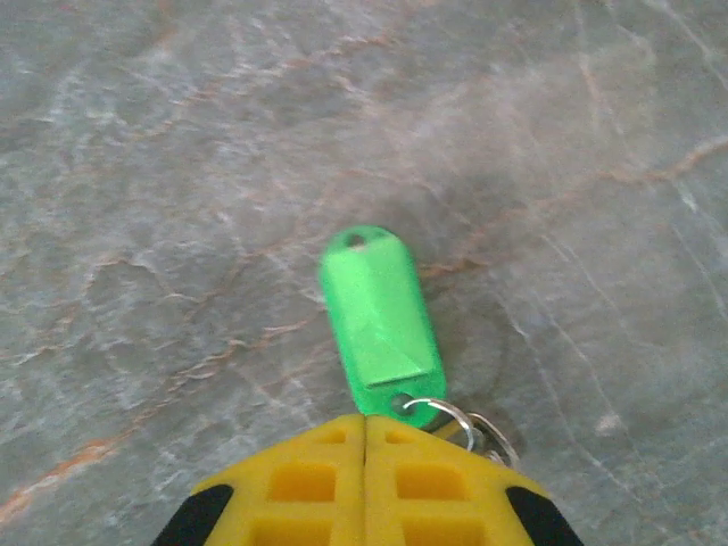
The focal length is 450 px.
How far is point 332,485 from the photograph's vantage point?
2.78 inches

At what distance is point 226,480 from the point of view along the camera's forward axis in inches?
2.57

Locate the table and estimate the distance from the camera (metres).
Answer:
[171,172], 0.110 metres

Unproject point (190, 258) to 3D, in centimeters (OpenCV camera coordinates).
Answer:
(-4.5, -0.3, 11.2)

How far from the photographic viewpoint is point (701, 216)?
0.091 metres

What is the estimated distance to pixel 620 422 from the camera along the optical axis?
0.324ft

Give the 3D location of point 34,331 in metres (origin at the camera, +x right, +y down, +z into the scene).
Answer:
(-0.093, 0.017, 0.123)

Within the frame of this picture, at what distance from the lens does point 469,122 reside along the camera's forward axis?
9.7 cm

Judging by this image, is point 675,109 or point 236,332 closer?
point 675,109

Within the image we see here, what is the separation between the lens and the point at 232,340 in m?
0.113

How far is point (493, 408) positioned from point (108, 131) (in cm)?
11.7

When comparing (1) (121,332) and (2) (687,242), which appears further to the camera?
(1) (121,332)

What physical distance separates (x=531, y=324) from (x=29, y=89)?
13.9 centimetres

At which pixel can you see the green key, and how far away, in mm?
(379, 320), 97 mm

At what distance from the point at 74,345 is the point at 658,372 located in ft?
0.479

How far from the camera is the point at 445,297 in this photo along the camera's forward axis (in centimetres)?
10.2

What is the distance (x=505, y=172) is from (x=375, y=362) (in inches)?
1.98

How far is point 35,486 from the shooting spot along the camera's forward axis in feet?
0.422

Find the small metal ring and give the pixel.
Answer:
(449, 408)
